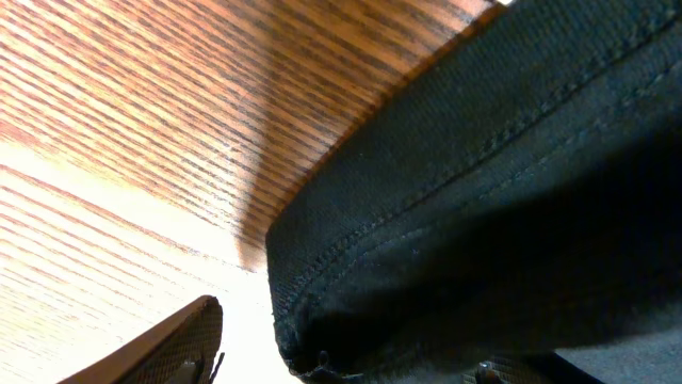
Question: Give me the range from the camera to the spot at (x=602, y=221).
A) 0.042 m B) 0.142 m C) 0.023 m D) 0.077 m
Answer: D

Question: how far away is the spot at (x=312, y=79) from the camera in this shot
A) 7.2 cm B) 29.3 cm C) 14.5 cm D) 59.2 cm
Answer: A

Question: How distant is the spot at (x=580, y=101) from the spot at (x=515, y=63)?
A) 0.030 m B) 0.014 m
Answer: B

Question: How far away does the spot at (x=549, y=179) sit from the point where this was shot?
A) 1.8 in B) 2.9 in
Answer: B

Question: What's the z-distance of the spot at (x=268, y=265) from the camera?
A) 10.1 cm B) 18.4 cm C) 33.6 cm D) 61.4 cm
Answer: A

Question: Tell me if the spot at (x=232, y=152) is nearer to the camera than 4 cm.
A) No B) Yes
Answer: A

